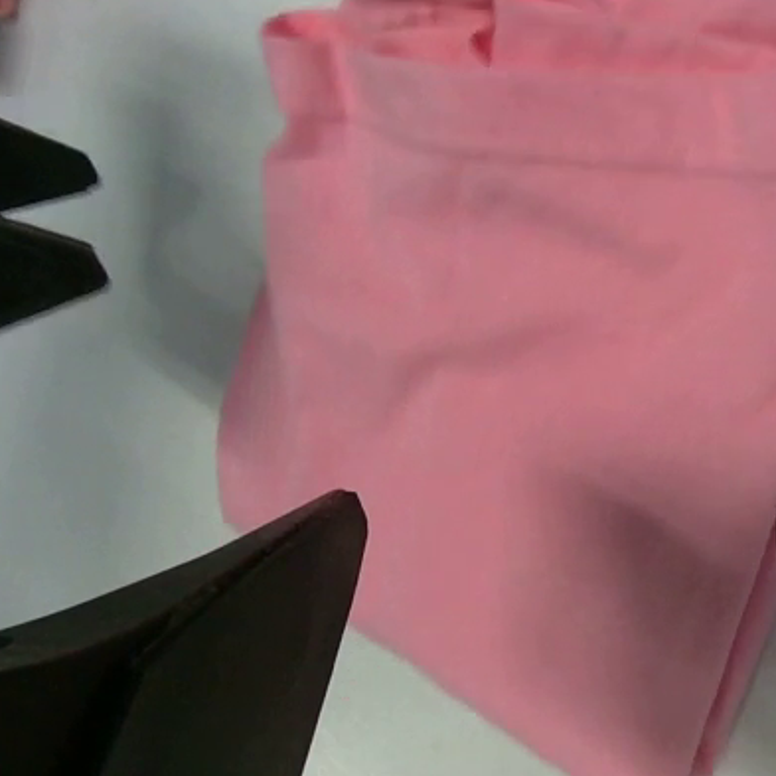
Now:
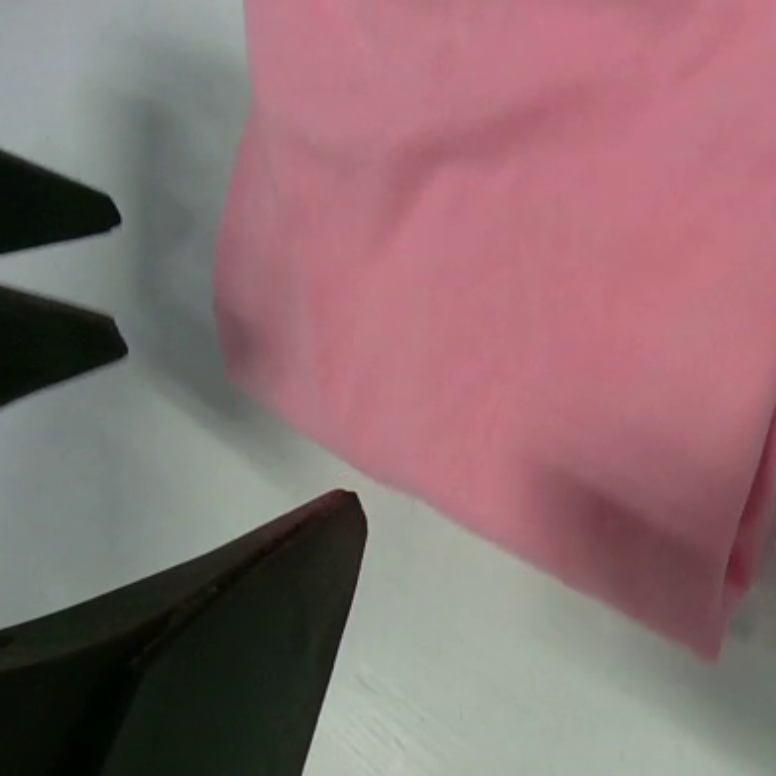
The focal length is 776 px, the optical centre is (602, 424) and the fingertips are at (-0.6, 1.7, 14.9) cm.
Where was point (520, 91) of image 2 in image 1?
[515, 319]
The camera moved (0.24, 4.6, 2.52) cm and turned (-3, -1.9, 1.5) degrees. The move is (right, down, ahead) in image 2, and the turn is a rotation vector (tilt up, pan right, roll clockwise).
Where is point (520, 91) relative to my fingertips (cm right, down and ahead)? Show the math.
In image 1: (515, 319)
Lens distortion: small
Without the rotation = (515, 319) rotated by (3, 1.9, -1.5) degrees = (537, 280)
Parallax in y = 280 - 91 = 189 px
Pixels from centre = 280 - 424 = -144 px
Depth = (focal length * move down - pixels from centre * move ahead) / parallax = (776 * 4.6 - (-144) * 2.52) / 189 = (3569.6 - (-362.88)) / 189 = 3932.48 / 189 = 20.8 cm
Right of the camera = (x - centre x) * depth / focal length = (520 - 602) * 20.8 / 776 = -2.2 cm
Down from the camera = (y - centre y) * depth / focal length = (91 - 424) * 20.8 / 776 = -8.9 cm
Offset = (right, down, depth) - fingertips = (-2.2, -8.9, 20.8) - (-0.6, 1.7, 14.9) = (-1.6, -10.6, 5.9) cm
Is that point where the fingertips would close? no
